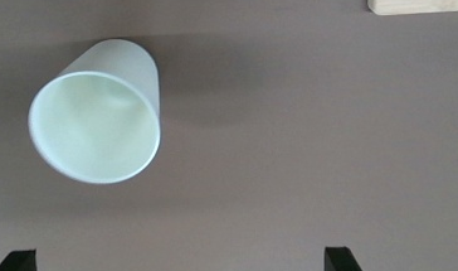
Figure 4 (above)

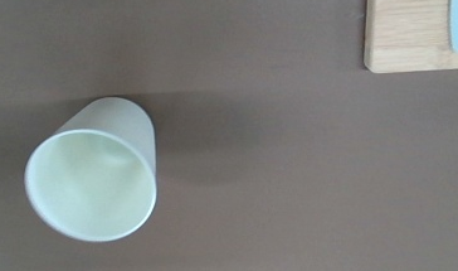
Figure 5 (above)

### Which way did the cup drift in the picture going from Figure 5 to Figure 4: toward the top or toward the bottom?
toward the top

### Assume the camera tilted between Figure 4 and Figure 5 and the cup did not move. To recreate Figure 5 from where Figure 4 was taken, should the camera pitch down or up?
up

